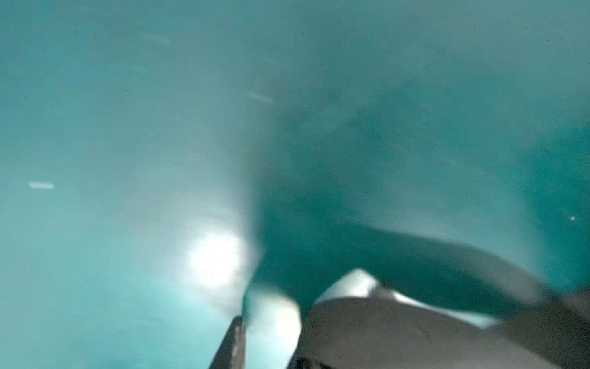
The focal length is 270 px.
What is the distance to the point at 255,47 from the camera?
0.073m

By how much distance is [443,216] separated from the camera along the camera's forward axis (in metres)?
0.084

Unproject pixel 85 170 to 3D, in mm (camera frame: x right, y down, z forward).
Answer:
(-71, -4, 87)

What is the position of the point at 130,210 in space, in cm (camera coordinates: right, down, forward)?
(-5.7, 0.8, 9.0)

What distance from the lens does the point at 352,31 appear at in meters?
0.071

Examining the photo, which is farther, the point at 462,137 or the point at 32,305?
the point at 32,305

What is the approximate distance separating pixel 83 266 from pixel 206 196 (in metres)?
0.058

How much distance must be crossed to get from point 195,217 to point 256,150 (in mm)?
31

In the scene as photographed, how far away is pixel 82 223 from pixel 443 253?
123mm

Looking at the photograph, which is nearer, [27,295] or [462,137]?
[462,137]

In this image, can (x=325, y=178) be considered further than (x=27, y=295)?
No

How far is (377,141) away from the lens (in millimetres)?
79

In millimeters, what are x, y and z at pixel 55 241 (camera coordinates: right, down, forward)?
(-90, 20, 95)

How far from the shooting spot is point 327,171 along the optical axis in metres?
0.082

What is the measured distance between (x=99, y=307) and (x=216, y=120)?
0.087 meters

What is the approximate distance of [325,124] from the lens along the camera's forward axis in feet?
0.256

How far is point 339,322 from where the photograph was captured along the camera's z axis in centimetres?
9.2

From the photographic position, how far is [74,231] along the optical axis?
0.093 m

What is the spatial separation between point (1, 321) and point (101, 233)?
71 mm

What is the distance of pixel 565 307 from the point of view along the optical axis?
9.0 centimetres

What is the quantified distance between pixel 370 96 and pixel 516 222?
2.14 inches
